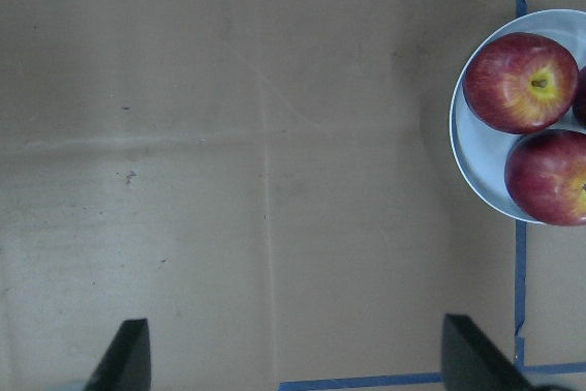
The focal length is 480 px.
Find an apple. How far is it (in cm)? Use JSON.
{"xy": [520, 80], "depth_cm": 35.4}
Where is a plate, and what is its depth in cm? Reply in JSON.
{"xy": [481, 147], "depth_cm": 42.2}
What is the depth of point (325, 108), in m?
0.423
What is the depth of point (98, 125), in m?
0.421
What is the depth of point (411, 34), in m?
0.417
